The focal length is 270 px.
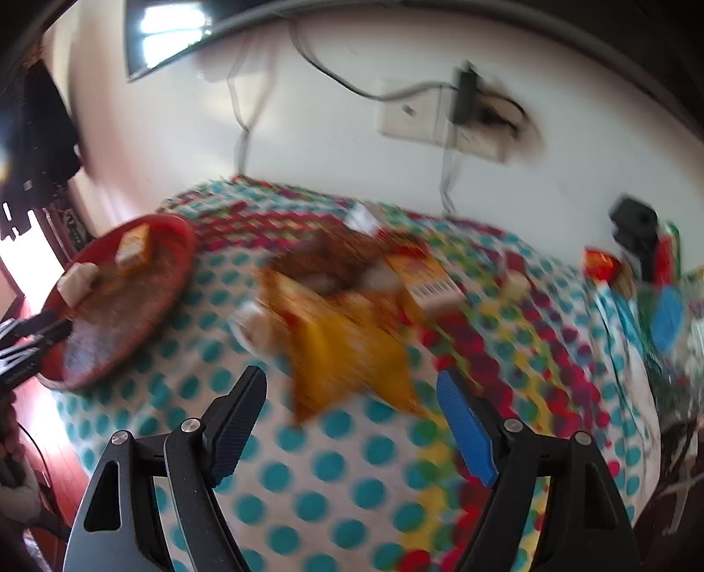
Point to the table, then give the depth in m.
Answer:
(335, 475), 0.162 m

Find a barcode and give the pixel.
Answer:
(434,290)

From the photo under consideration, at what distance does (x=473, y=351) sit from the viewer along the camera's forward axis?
0.764 ft

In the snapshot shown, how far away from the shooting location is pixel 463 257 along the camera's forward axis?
1.065ft

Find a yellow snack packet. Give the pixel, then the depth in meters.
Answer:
(348, 352), 0.177 meters

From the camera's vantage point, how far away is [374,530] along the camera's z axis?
13.3cm

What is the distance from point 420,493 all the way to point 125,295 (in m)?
0.403

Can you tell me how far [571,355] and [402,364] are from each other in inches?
7.98

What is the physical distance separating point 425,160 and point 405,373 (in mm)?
294

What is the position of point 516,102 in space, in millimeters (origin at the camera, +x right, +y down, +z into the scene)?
(203, -241, 222)

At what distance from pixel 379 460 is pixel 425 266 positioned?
185mm

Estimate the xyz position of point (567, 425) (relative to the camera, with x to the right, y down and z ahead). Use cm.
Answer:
(19.8, 11.6, 17.0)

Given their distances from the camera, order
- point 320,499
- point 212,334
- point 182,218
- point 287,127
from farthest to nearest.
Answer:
1. point 287,127
2. point 182,218
3. point 212,334
4. point 320,499

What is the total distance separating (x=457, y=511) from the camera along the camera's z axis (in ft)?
0.454

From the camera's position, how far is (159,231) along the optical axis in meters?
0.359

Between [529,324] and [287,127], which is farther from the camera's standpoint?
[287,127]

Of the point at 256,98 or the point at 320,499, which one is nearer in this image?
the point at 320,499

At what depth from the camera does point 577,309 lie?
25.8 cm

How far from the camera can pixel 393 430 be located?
186 mm

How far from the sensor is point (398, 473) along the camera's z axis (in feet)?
0.535

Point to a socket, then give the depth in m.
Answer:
(423,115), 0.284 m
